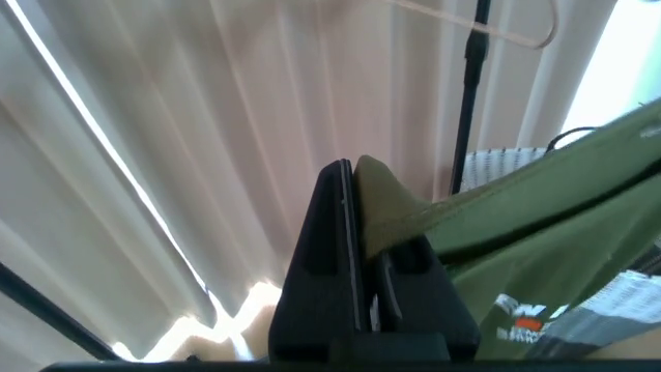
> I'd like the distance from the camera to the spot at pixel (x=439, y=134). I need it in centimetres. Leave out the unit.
99.6
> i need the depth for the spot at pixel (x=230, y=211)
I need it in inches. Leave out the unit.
33.7
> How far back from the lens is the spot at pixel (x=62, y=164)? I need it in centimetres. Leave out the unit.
64.8
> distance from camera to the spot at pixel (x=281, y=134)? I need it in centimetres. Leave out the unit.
77.9
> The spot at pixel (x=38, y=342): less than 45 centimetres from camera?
no
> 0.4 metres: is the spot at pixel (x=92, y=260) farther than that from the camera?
yes
